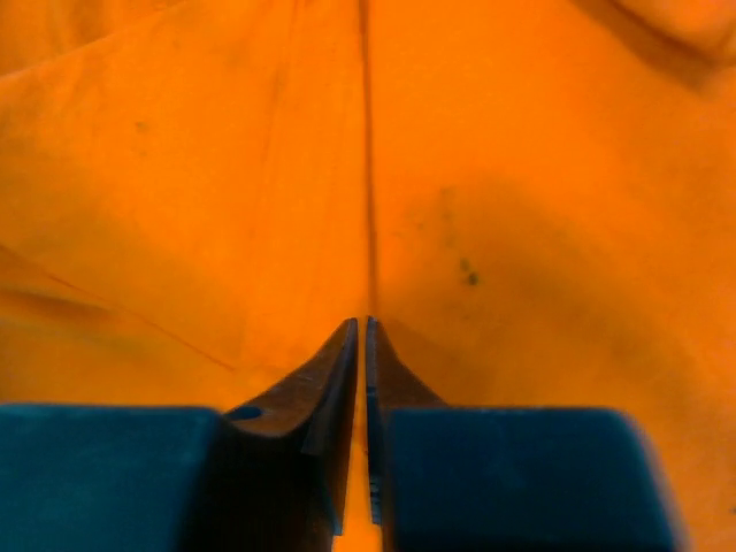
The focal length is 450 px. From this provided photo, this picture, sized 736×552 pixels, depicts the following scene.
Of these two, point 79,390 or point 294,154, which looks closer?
point 294,154

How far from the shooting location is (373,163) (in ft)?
0.500

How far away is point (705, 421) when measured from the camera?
16.9cm

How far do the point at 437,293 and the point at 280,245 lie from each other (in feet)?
0.192

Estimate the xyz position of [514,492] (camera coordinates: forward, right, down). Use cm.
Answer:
(3.0, 0.9, 1.5)

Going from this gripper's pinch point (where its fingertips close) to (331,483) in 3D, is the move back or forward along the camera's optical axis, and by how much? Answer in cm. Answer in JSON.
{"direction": "back", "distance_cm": 6.0}

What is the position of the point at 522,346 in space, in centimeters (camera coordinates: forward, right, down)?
(16.6, 5.3, 2.7)

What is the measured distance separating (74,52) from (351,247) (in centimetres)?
11.1

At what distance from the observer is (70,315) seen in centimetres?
16.5

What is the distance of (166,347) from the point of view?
6.74 inches

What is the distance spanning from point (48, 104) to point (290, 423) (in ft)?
0.492

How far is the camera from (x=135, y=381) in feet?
0.581

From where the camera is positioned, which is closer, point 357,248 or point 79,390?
point 357,248

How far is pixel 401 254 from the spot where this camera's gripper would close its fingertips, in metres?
0.030

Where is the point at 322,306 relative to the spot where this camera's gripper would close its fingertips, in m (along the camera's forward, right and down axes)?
(0.015, -0.015, -0.007)

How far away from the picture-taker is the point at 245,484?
4.6 cm

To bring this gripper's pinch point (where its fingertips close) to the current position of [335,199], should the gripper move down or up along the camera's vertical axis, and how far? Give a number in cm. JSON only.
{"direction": "up", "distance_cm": 4.4}

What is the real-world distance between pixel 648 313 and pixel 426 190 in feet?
0.299

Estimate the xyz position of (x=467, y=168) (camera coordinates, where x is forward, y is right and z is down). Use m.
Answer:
(0.151, 0.030, -0.035)

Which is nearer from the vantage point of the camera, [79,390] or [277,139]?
[277,139]

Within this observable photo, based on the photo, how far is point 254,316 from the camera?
16.6 cm

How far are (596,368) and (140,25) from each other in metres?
0.196

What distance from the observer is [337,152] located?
0.152 m

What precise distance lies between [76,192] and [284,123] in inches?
3.05

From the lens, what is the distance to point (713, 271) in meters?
0.156
